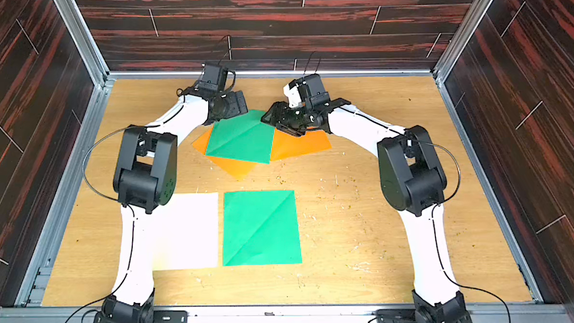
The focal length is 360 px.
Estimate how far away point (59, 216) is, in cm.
94.7
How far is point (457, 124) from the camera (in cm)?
116.1
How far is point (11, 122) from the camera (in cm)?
81.9
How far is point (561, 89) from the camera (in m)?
0.767
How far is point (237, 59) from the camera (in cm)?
121.6
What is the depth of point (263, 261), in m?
0.861
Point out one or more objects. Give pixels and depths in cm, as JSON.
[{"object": "aluminium left base rail", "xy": [32, 293], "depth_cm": 82.2}]
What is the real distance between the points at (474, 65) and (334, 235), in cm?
67.6
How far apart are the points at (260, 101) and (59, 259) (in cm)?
69.9
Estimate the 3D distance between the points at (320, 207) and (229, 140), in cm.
32.2
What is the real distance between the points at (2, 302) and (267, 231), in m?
0.610
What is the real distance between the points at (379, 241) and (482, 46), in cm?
64.8
